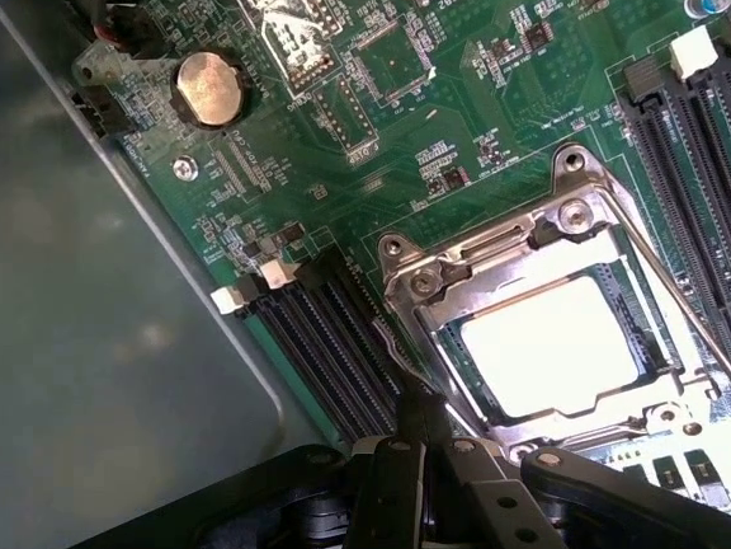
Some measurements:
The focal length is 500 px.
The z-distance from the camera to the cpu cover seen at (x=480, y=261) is 14.1 centimeters.
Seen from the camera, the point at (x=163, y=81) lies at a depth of 14.8 centimeters.
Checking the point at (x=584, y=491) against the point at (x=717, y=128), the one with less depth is the point at (x=584, y=491).
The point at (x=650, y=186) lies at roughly 12.7 centimeters from the camera.
